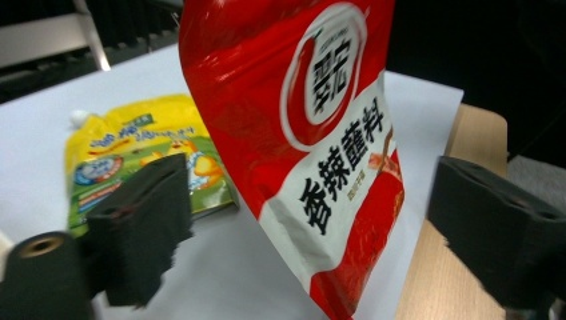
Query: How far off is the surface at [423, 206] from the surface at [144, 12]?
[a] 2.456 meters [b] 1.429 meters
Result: a
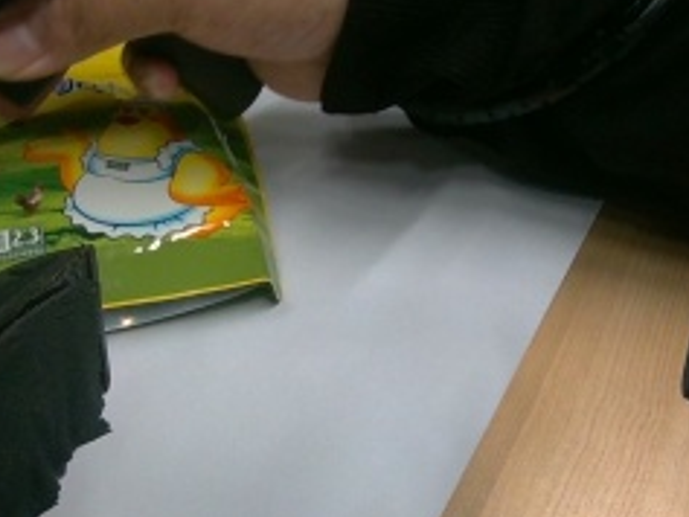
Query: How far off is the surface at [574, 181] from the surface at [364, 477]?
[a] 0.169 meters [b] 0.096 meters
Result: a
